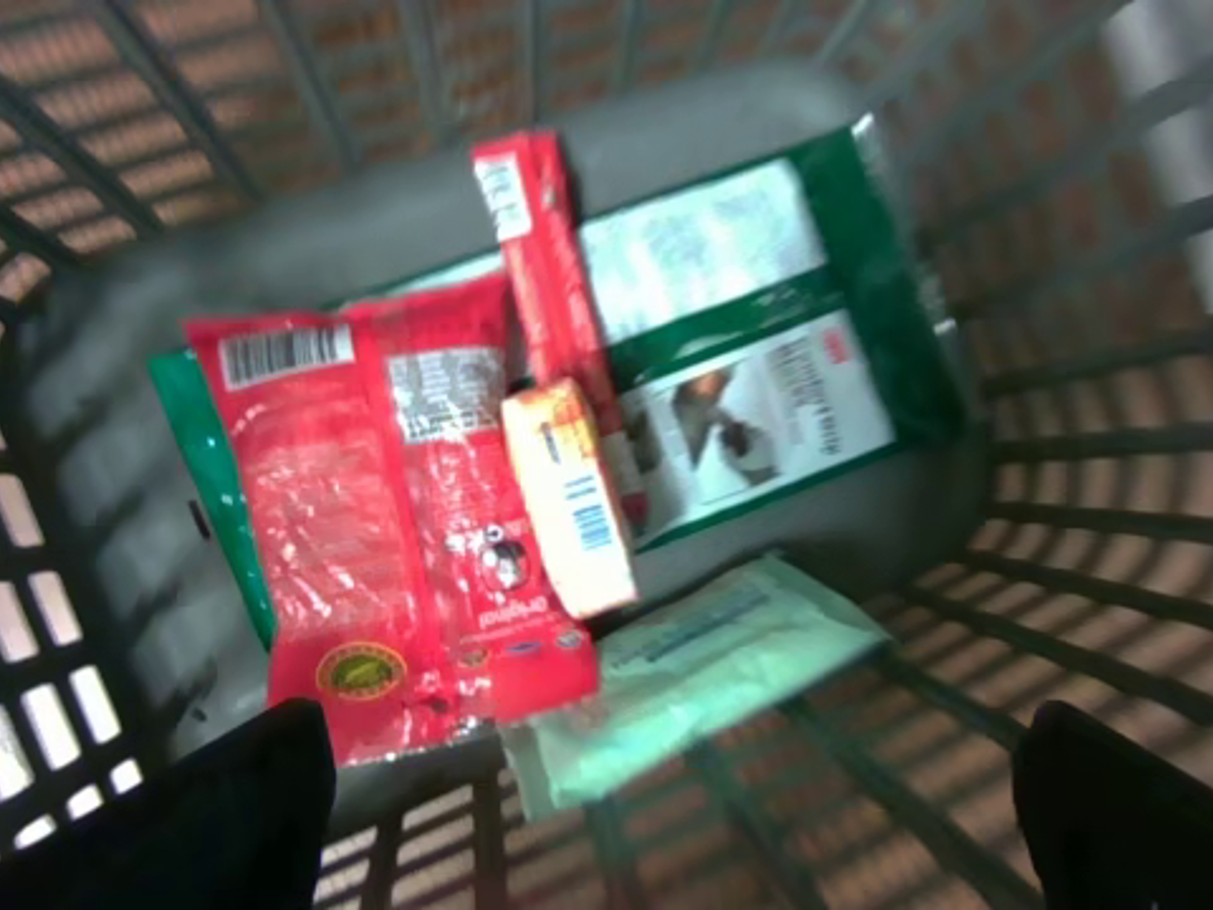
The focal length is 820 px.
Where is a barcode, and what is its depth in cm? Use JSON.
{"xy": [271, 355], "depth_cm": 27.6}
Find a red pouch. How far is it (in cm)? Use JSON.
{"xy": [519, 165], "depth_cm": 31.9}
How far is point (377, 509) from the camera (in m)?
0.28
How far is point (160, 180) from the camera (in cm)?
26.5
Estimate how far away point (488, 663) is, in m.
0.28
